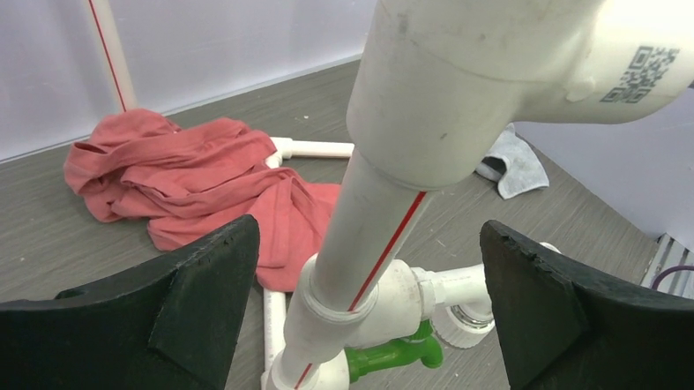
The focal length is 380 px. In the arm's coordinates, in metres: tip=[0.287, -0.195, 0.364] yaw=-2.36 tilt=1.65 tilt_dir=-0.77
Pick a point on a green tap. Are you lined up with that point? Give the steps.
Green tap: at (396, 354)
Going straight down, the gripper lands at: (334, 320)
Gap right in the image ≈ 0.064 m
Gap up in the image ≈ 0.022 m, after correcting for the viewing angle (in raw pixels, the point is below the landing spot)
Image right, in the arm's axes = (cos(yaw), sin(yaw)) = (cos(-2.36), sin(-2.36)) = (-0.710, -0.704)
Image up, in the arm's axes = (-sin(yaw), cos(yaw)) = (0.704, -0.710)
Move = gap right × image right + gap up × image up = 0.064 × (-0.710, -0.704) + 0.022 × (0.704, -0.710) = (-0.030, -0.061) m
Goal = tip + move = (0.287, -0.195) + (-0.030, -0.061) = (0.257, -0.256) m
Distance to move = √((-0.030)² + (-0.061)²) = 0.068 m
Lined up (within 0.02 m)? 0.068 ≥ 0.02, so no
